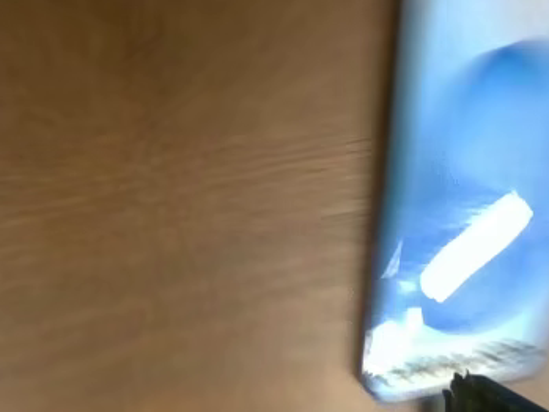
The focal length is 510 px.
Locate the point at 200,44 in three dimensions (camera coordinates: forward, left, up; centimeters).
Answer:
(14.0, 2.1, 4.4)

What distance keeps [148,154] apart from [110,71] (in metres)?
0.03

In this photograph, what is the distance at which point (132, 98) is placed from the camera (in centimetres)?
13.9

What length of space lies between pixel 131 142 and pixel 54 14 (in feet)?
0.13

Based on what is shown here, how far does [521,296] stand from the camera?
0.20 meters

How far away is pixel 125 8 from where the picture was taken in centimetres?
13.1

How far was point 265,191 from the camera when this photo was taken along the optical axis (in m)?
0.16

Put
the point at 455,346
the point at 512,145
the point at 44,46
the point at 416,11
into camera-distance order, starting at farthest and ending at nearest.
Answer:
1. the point at 455,346
2. the point at 512,145
3. the point at 416,11
4. the point at 44,46

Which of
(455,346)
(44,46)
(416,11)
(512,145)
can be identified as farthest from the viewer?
(455,346)

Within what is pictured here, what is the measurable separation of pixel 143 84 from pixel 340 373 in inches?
5.17

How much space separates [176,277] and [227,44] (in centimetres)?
7.3

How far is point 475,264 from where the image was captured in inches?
7.48

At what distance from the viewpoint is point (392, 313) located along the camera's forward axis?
0.19 meters

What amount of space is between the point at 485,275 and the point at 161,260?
0.12 m

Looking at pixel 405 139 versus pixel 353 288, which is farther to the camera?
pixel 353 288

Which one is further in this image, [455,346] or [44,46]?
[455,346]

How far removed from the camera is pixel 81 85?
5.26 inches

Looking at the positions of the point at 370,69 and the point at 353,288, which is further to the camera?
the point at 353,288

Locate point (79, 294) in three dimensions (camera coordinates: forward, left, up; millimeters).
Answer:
(153, 61, -28)

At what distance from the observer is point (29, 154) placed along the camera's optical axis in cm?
13.5

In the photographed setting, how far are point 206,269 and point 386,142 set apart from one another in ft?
0.23

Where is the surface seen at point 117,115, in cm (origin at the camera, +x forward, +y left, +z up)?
(13.9, 4.4, 2.5)

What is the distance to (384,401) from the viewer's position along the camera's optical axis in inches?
8.40
